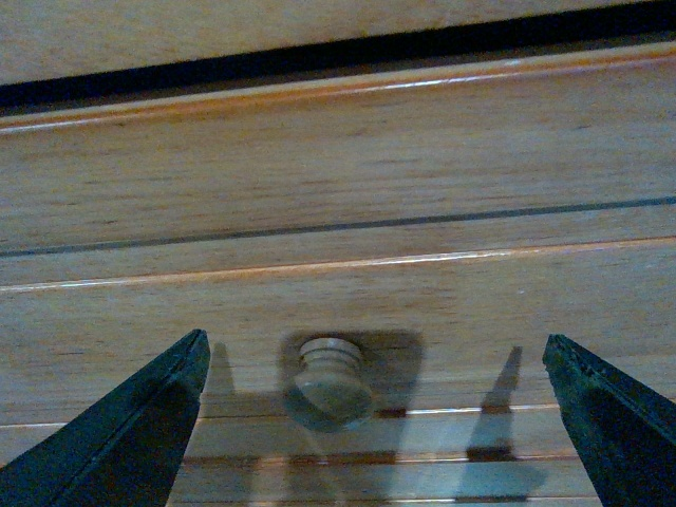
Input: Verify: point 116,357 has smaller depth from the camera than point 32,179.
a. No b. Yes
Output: a
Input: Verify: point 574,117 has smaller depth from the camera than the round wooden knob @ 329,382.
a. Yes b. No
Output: a
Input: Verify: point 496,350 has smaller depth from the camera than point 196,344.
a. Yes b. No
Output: b
